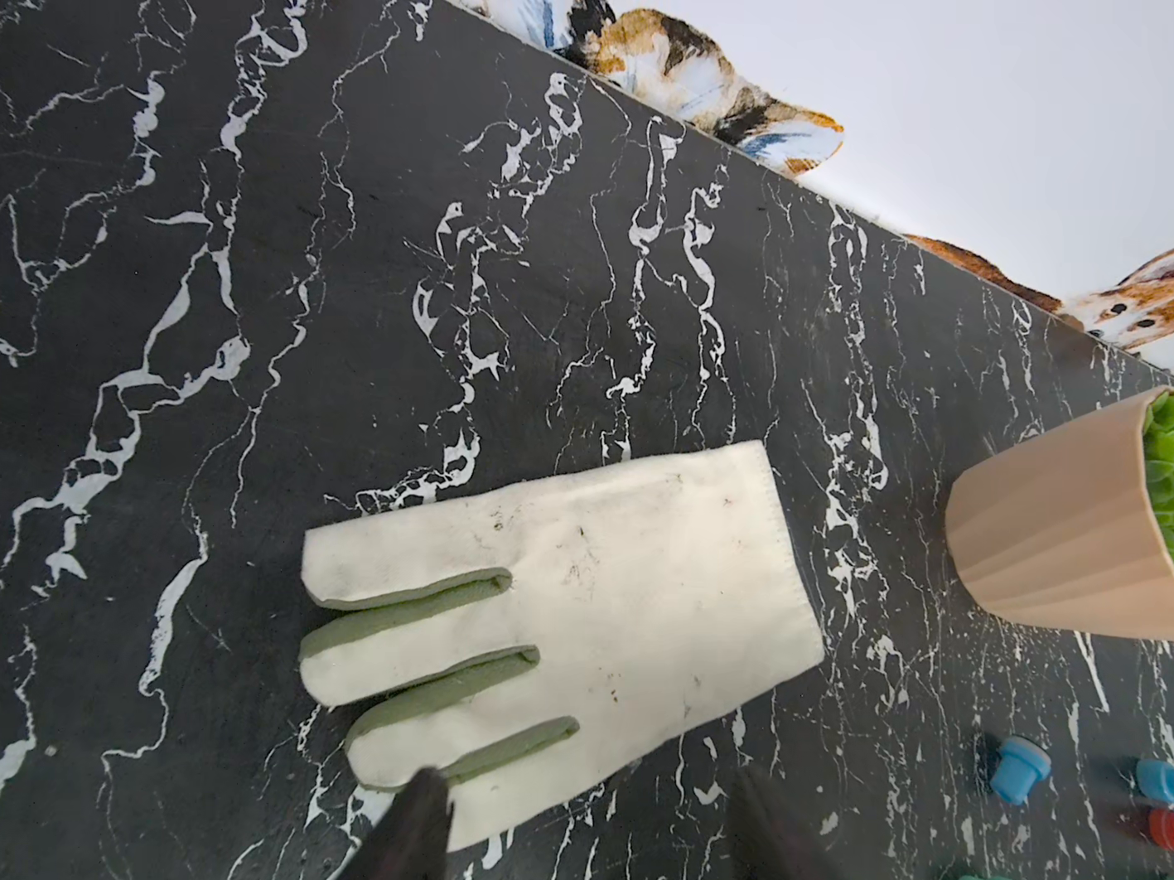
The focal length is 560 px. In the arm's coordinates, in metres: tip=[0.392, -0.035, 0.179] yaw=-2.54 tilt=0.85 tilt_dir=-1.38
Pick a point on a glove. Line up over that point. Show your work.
Glove: pixel (575, 613)
Going straight down, the gripper lands at: (442, 719)
Offset right in the image ≈ 0.059 m
Offset up in the image ≈ 0.042 m
Image right, in the arm's axes = (cos(yaw), sin(yaw)) = (cos(-2.54), sin(-2.54)) = (-0.824, -0.566)
Image up, in the arm's axes = (-sin(yaw), cos(yaw)) = (0.566, -0.824)
Move = offset right × image right + offset up × image up = 0.059 × (-0.824, -0.566) + 0.042 × (0.566, -0.824) = (-0.025, -0.068) m
New position = tip + move = (0.392, -0.035) + (-0.025, -0.068) = (0.367, -0.103) m
Distance to move = √((-0.025)² + (-0.068)²) = 0.072 m
Lined up already (within 0.02 m)? 0.072 ≥ 0.02, so no
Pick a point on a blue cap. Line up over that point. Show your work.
Blue cap: pixel (1022, 758)
Going straight down, the gripper lands at: (442, 719)
Offset right in the image ≈ 0.362 m
Offset up in the image ≈ -0.036 m
Image right, in the arm's axes = (cos(yaw), sin(yaw)) = (cos(-2.54), sin(-2.54)) = (-0.824, -0.566)
Image up, in the arm's axes = (-sin(yaw), cos(yaw)) = (0.566, -0.824)
Move = offset right × image right + offset up × image up = 0.362 × (-0.824, -0.566) + (-0.036) × (0.566, -0.824) = (-0.319, -0.175) m
New position = tip + move = (0.392, -0.035) + (-0.319, -0.175) = (0.073, -0.210) m
Distance to move = √((-0.319)² + (-0.175)²) = 0.364 m
Lined up already (within 0.02 m)? 0.364 ≥ 0.02, so no
